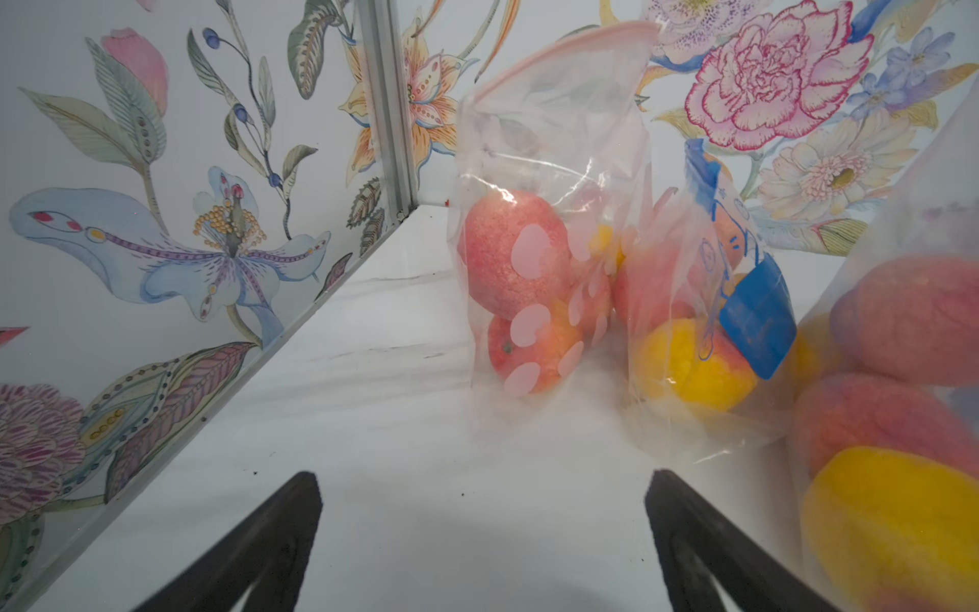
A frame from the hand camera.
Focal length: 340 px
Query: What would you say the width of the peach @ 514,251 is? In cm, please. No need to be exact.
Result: 5 centimeters
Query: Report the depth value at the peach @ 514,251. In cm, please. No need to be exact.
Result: 17 centimeters
